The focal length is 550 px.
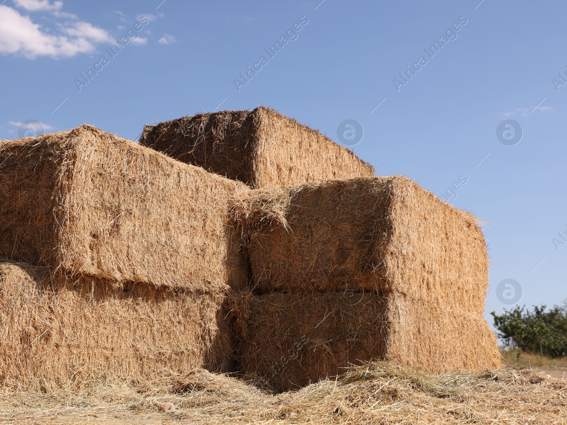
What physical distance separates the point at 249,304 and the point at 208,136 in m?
3.49

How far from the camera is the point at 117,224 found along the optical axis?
659 centimetres

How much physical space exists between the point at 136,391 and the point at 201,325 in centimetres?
146

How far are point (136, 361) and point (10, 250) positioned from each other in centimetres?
203

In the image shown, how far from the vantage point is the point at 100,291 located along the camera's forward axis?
21.4 ft

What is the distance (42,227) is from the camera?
20.2ft

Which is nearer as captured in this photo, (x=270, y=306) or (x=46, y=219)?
(x=46, y=219)

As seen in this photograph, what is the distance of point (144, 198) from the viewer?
701 cm

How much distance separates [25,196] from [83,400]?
94.7 inches

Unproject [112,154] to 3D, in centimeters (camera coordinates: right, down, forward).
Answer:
(-209, -71, 667)

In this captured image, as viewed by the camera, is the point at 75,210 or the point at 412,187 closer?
the point at 75,210

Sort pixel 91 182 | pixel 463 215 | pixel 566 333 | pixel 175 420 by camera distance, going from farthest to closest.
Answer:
pixel 566 333 → pixel 463 215 → pixel 91 182 → pixel 175 420

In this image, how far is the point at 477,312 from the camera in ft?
33.5

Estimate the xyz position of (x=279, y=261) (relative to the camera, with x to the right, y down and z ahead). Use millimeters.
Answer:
(-53, 721, 8079)

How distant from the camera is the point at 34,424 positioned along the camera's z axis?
4.73 metres

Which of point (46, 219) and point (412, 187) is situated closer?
point (46, 219)

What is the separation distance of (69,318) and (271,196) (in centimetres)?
345

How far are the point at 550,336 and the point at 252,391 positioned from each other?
70.6ft

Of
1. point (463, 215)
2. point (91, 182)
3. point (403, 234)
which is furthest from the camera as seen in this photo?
point (463, 215)

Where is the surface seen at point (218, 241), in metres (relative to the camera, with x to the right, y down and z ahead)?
(-0.96, 0.43, 8.07)

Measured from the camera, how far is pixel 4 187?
21.1 ft

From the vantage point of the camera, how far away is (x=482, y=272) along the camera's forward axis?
10.5 meters

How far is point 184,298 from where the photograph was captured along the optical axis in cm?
751
